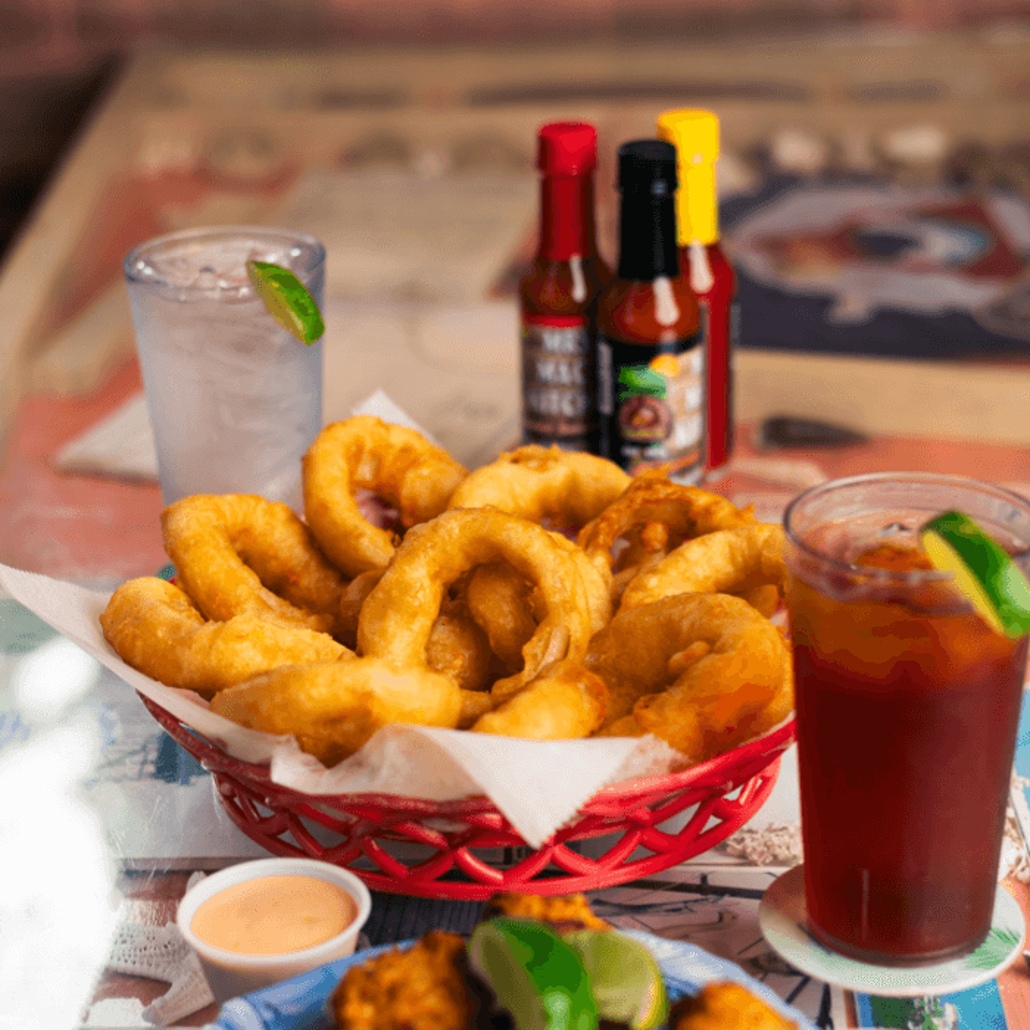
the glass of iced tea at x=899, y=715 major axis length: 16.7 cm
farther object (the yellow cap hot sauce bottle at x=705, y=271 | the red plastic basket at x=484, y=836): the yellow cap hot sauce bottle
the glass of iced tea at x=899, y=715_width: 7.5 cm
